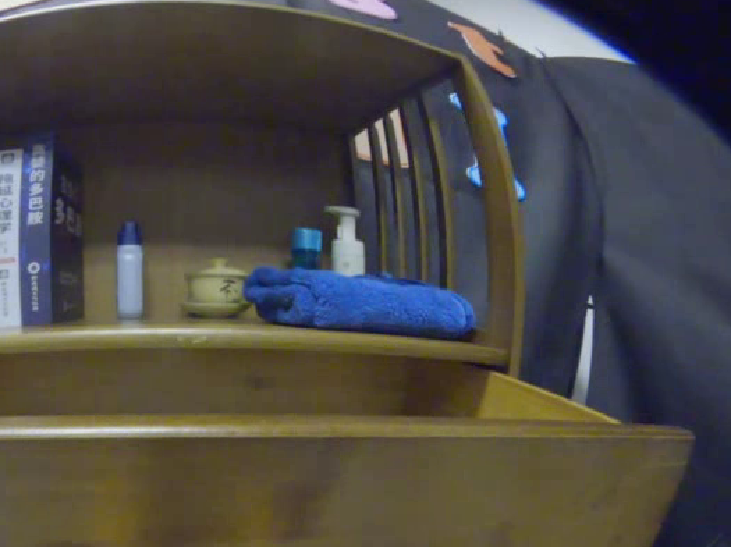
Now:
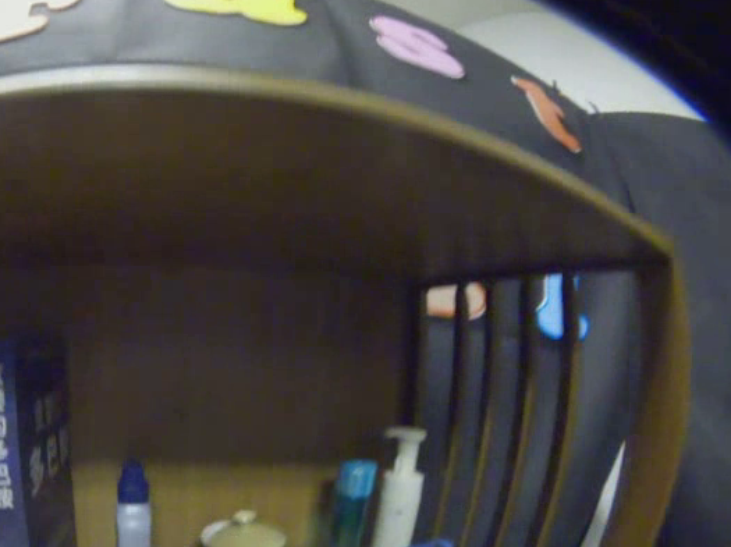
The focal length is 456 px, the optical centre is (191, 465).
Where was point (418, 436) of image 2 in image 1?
[353, 212]
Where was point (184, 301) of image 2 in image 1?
[169, 141]
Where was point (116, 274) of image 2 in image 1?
[120, 128]
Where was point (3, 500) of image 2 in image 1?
[35, 219]
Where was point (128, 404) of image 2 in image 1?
[128, 205]
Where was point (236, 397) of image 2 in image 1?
[210, 201]
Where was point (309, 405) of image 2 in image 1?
[269, 209]
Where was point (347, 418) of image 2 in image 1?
[301, 220]
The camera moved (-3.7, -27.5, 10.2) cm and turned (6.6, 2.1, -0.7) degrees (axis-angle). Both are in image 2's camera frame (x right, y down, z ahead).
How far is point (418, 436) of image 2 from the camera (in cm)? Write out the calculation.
Match in image 1: (353, 212)
Lens distortion: too large to triangulate
Depth ≈ 42.1 cm
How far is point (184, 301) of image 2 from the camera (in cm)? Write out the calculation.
Match in image 1: (169, 141)
Lens distortion: too large to triangulate
Depth ≈ 44.2 cm
